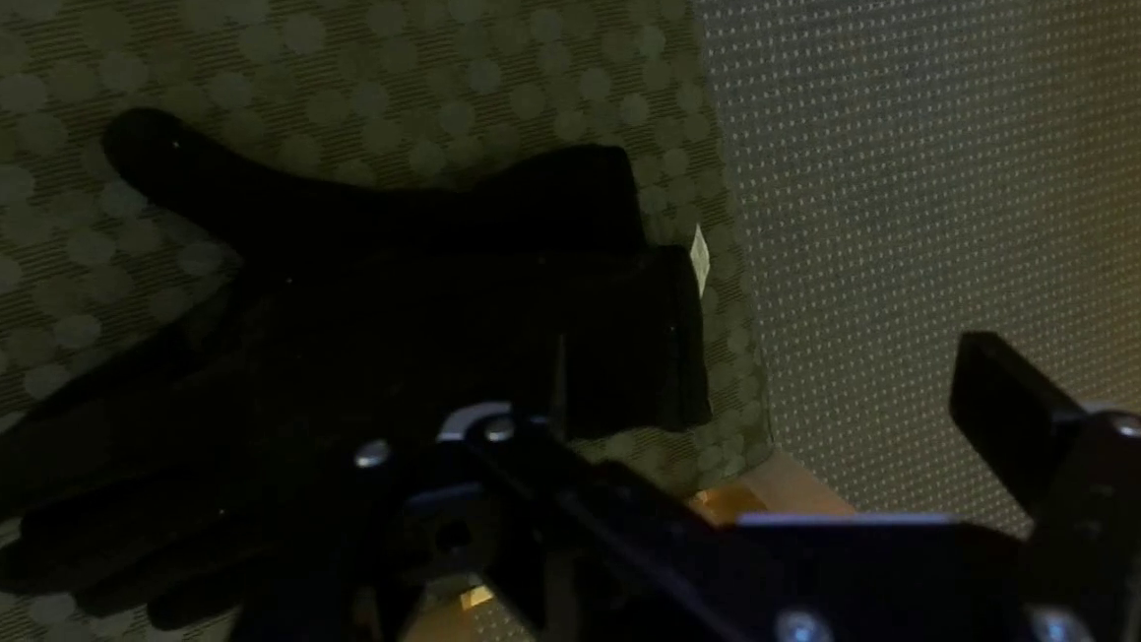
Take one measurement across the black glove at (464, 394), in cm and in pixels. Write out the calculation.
Actual span ≈ 21.5 cm
Edges: (105, 365), (709, 414)
Span in pixels = √((709 - 105)² + (414 - 365)²) = 606 px
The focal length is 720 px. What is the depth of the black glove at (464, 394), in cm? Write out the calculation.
Distance from the camera = focal length · actual span / span in pixels = 720 · 21.5 / 606 = 25.5 cm
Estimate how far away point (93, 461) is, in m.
0.204
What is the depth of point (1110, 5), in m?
1.290
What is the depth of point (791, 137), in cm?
111.6
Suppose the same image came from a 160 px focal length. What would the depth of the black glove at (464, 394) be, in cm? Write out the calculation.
Distance from the camera = focal length · actual span / span in pixels = 160 · 21.5 / 606 = 5.7 cm
